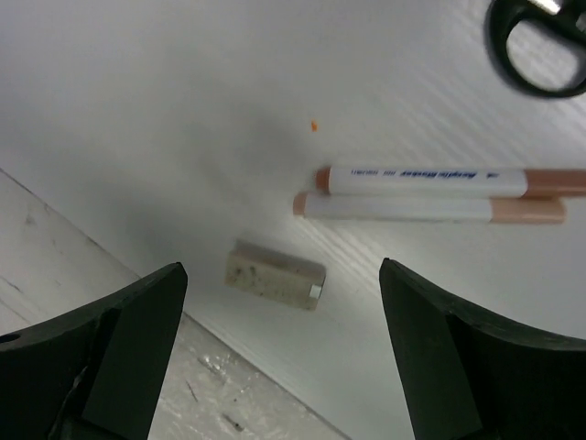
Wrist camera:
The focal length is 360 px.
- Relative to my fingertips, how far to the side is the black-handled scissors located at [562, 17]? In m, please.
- right 0.110m
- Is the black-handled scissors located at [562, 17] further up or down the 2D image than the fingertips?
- up
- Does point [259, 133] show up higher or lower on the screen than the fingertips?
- higher
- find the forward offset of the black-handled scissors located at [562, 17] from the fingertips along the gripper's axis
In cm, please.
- 6.9cm
